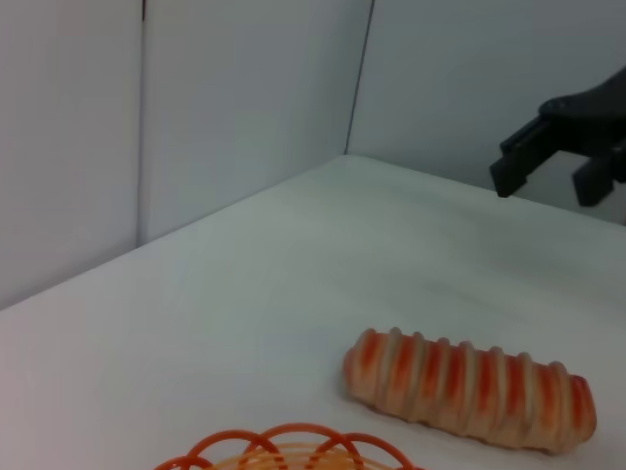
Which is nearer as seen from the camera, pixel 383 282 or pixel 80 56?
pixel 80 56

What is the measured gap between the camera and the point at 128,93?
1.677ft

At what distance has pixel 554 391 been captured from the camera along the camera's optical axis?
1.300ft

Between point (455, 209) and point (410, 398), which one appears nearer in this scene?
point (410, 398)

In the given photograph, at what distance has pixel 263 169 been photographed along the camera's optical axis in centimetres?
72.6

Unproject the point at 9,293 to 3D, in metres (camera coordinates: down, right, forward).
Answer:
(0.039, -0.199, 0.466)

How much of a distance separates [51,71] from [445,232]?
0.40 meters

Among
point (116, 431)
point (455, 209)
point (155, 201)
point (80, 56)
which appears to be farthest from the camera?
point (455, 209)

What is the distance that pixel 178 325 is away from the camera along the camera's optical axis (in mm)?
475

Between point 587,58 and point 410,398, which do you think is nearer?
point 410,398

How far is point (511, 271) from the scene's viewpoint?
0.64 metres

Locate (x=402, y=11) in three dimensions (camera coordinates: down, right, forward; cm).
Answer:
(-26.4, 10.5, 84.6)

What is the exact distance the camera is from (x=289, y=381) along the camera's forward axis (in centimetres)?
43.3

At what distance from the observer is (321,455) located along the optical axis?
329mm

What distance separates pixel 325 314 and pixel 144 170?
18.2cm

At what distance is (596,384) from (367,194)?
352 mm

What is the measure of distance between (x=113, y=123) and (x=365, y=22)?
438 millimetres

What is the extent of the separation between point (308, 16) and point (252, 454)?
1.691 feet

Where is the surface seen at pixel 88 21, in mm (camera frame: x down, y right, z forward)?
(-137, -144, 458)

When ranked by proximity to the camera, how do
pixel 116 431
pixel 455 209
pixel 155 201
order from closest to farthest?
pixel 116 431 → pixel 155 201 → pixel 455 209

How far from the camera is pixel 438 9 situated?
2.726ft

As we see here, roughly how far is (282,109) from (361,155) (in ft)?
0.71

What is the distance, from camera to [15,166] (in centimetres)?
43.9
